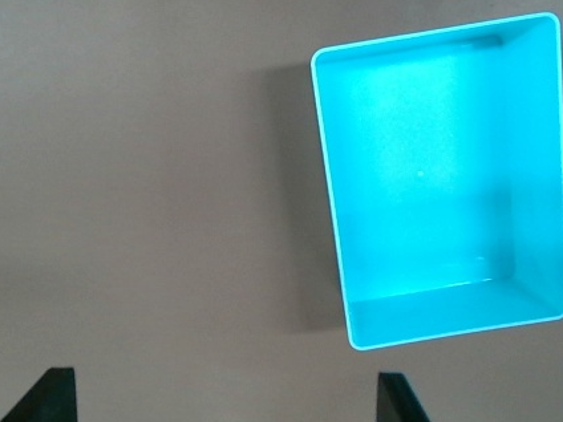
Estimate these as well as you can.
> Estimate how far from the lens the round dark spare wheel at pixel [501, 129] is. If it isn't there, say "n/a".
n/a
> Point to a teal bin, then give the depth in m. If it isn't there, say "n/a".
[441, 181], 0.624 m
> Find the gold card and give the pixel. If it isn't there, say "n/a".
n/a
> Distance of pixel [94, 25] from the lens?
0.571 m.
